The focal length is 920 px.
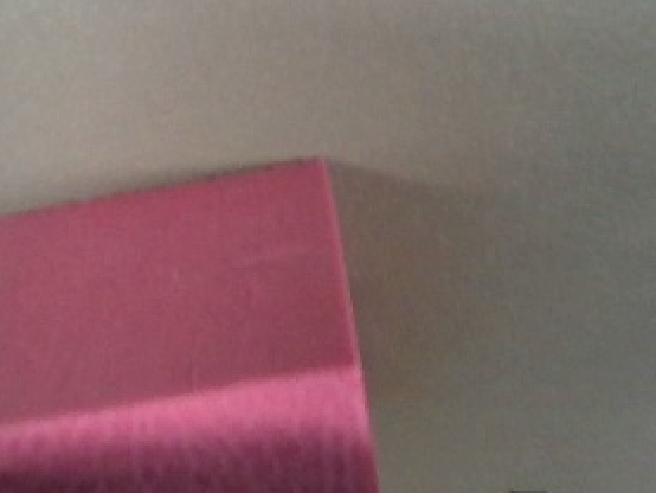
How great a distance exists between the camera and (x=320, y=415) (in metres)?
0.114

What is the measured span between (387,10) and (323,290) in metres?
0.050

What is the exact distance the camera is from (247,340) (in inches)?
4.75

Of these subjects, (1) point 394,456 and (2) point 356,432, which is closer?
(2) point 356,432

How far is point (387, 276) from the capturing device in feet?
0.574

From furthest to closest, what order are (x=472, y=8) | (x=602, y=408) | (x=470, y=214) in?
1. (x=602, y=408)
2. (x=470, y=214)
3. (x=472, y=8)

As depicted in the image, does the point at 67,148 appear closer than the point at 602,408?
Yes

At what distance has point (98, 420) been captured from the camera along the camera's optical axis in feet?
0.370

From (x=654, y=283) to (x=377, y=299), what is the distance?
5.4 centimetres

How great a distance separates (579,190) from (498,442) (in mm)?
60

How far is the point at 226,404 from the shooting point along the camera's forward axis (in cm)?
11.2

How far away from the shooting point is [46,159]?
15.6 cm

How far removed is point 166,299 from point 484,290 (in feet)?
0.232

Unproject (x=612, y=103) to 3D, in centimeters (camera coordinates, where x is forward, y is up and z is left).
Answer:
(16.1, 2.5, -5.0)

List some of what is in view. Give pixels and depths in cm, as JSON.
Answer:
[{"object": "red block", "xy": [148, 442], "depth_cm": 11.4}]

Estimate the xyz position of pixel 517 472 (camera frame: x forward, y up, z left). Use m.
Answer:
(0.204, -0.049, -0.041)

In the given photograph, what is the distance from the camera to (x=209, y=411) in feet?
0.369

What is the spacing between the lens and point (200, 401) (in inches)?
4.43
